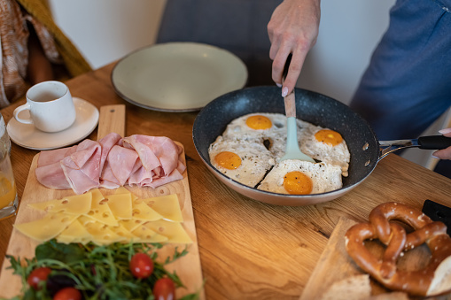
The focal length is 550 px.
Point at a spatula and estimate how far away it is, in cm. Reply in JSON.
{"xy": [291, 125], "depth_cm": 93.1}
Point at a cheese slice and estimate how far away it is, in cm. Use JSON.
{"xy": [66, 204], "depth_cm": 81.4}
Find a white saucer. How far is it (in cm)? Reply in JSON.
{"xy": [58, 137], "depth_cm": 95.7}
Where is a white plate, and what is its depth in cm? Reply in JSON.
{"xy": [177, 76], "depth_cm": 112.9}
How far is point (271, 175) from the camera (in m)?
0.89
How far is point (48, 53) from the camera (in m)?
1.23
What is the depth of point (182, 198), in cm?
85.4
